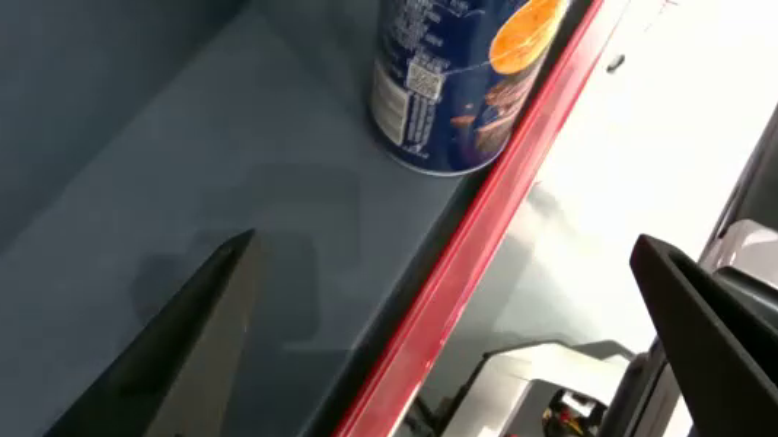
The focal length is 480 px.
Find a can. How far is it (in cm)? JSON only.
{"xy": [462, 48], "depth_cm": 14.4}
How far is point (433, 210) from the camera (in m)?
0.21
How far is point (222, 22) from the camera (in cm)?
22.8
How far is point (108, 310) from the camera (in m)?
0.18
